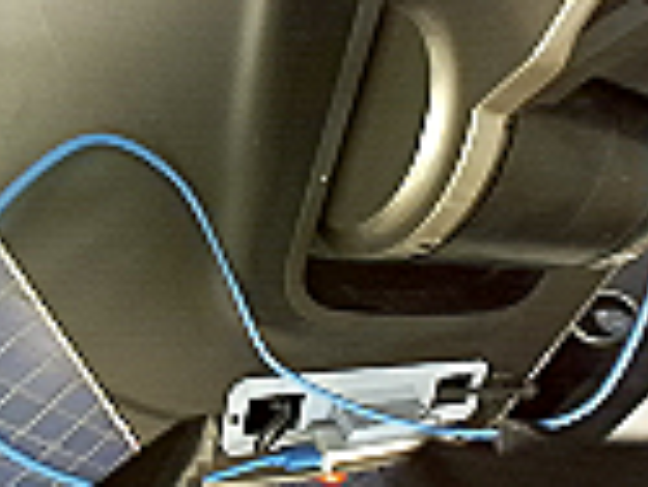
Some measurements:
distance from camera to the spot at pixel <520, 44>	6.4 inches
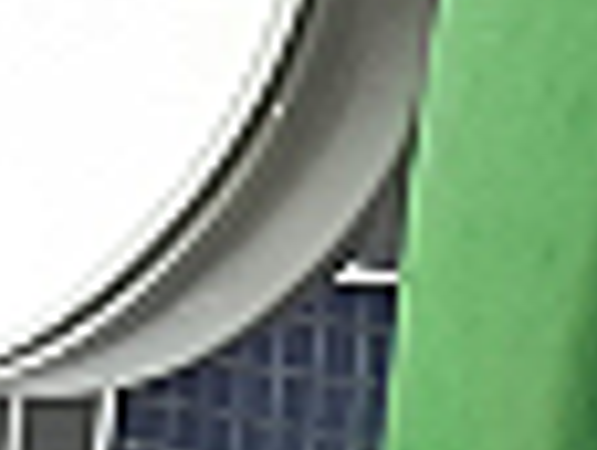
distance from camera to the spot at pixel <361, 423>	33.0 inches
